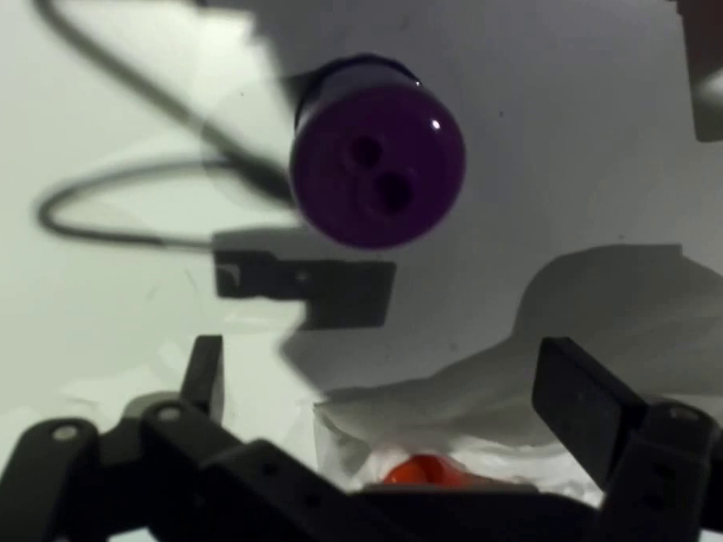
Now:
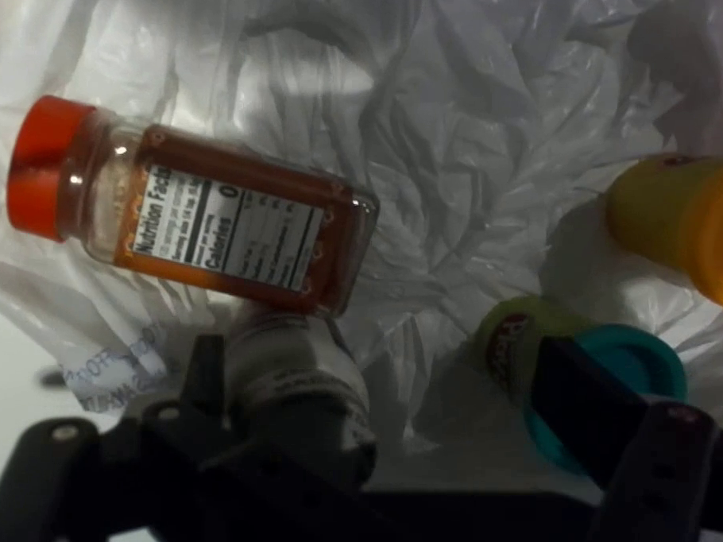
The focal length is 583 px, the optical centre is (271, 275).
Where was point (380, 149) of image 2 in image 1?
hidden
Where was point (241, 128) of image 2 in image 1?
hidden
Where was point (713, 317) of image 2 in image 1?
out of view
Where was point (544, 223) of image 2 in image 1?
out of view
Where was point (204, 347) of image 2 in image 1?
on the gripper
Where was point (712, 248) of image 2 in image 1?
out of view
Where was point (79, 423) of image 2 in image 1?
on the gripper
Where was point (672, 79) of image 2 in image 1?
out of view
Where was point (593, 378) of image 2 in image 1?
on the gripper
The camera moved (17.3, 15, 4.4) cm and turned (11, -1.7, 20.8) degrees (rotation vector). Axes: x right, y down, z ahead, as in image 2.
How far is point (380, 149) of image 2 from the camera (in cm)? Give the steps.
In image 1: hidden, so can't triangulate
Estimated depth ~ 20.5 cm
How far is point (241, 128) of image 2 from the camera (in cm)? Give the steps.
In image 1: hidden, so can't triangulate
Estimated depth ~ 20.0 cm
